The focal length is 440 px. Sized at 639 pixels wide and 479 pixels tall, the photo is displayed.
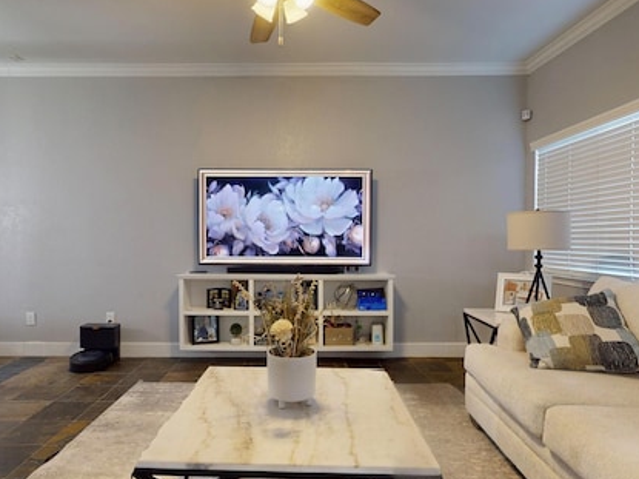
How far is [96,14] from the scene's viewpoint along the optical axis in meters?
3.04

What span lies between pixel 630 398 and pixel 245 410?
5.24 ft

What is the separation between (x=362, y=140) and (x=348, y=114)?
27cm

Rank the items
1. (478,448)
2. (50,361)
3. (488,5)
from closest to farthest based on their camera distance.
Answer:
(478,448), (488,5), (50,361)

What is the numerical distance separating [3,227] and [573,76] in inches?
199

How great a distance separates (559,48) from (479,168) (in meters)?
1.09

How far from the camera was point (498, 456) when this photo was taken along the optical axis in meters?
2.30

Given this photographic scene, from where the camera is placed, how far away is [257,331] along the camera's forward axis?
385 cm

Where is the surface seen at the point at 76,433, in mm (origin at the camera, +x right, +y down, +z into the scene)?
(-1417, 1129, 2440)

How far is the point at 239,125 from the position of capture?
402 cm

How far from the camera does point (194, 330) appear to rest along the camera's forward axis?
3.90m

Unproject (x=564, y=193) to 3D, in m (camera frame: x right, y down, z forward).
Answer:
(1.96, -0.37, 3.68)

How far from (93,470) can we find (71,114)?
3.21 metres

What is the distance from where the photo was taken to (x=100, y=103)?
3.96 metres

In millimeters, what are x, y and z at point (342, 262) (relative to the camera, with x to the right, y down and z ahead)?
(200, 211, 3992)

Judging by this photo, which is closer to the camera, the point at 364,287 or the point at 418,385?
the point at 418,385

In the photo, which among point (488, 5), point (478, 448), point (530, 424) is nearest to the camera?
point (530, 424)

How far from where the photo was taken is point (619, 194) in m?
3.07

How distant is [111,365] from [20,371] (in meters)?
0.72

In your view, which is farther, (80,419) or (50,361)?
(50,361)

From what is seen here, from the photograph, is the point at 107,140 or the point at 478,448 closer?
the point at 478,448

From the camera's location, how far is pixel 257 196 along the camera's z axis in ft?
12.9

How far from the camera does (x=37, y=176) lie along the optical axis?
3.95 meters
